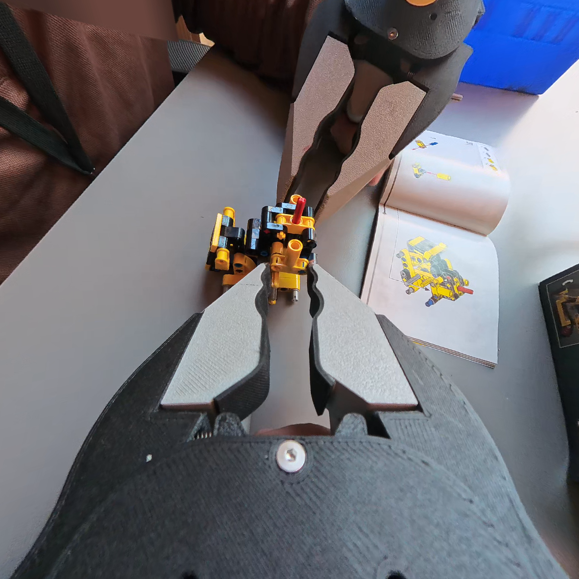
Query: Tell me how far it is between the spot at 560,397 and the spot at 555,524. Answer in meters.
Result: Just about 0.073 meters.
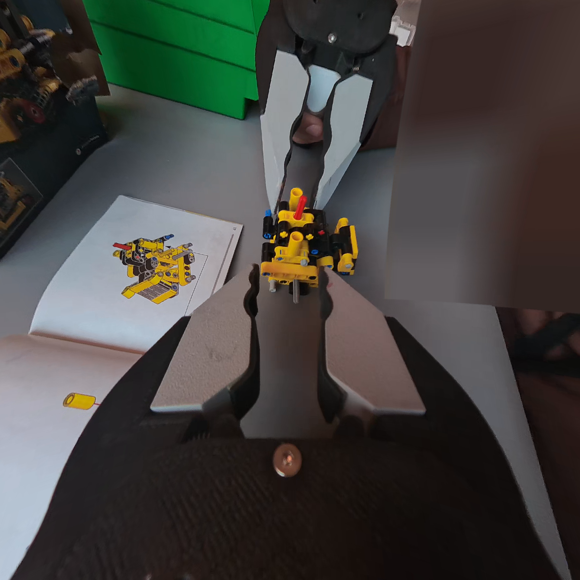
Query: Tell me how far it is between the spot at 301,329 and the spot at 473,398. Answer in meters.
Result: Just about 0.140 meters.
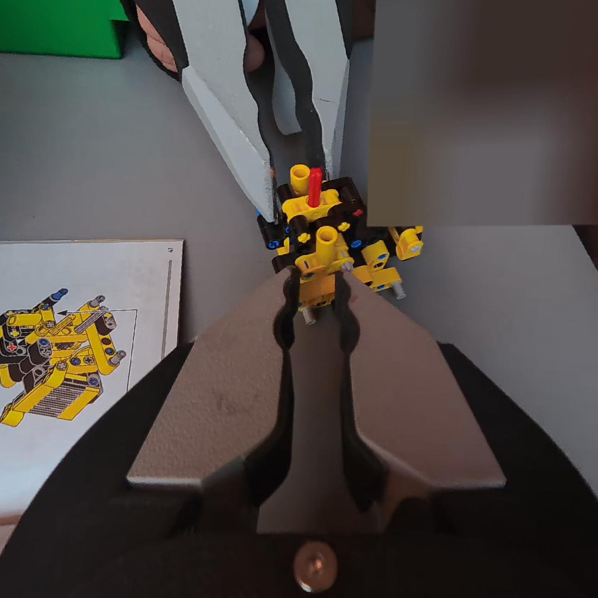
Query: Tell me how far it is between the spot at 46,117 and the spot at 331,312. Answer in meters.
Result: Just about 0.197 meters.
